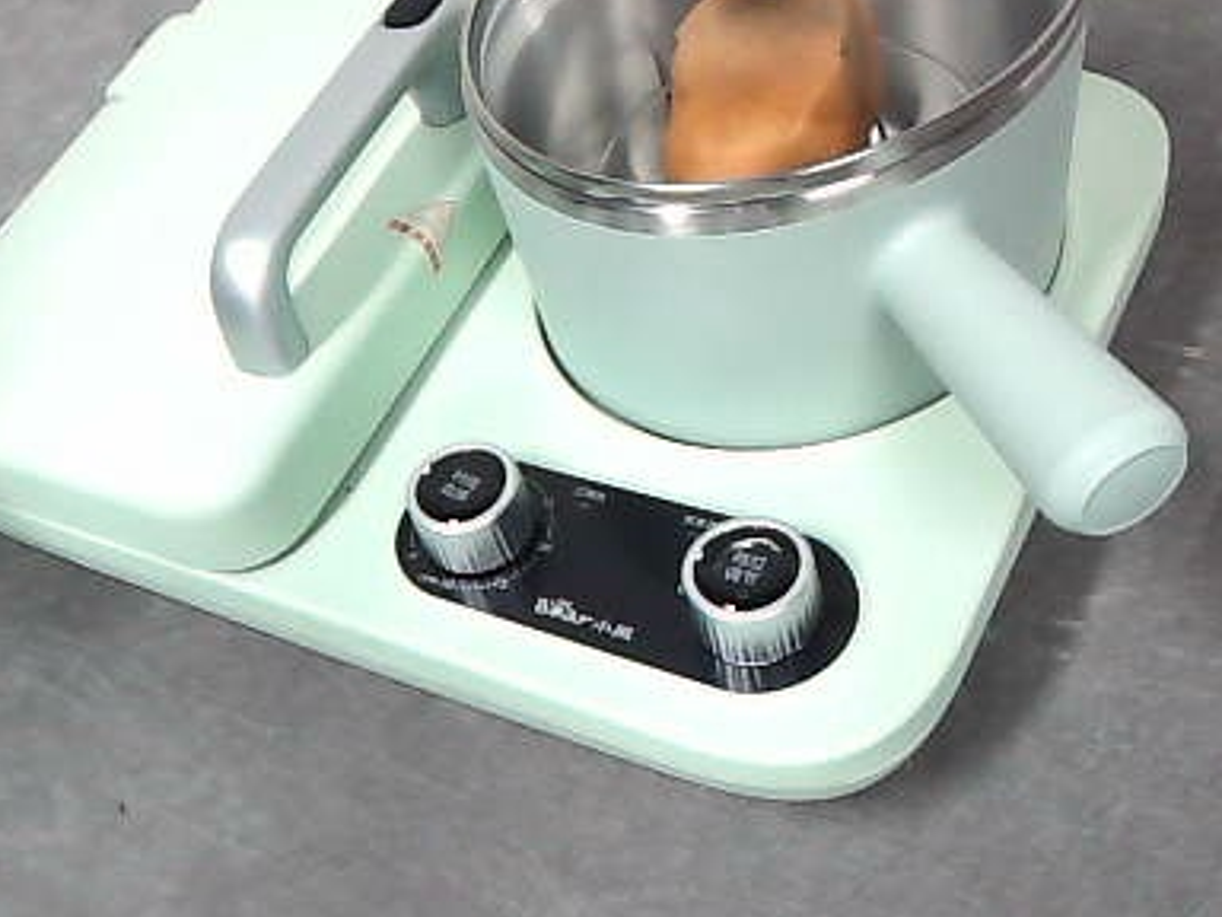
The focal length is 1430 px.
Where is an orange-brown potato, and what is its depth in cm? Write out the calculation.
Position in the image: (778, 65)
Endpoints: (674, 103), (876, 48)
Span in pixels = √((876 - 674)² + (103 - 48)²) = 209 px
Physical span ≈ 5.2 cm
Depth = focal length × physical span / span in pixels = 1430 × 5.2 / 209 = 35.6 cm
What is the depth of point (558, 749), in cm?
43.1
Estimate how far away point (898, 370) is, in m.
0.373
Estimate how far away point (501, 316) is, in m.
0.459
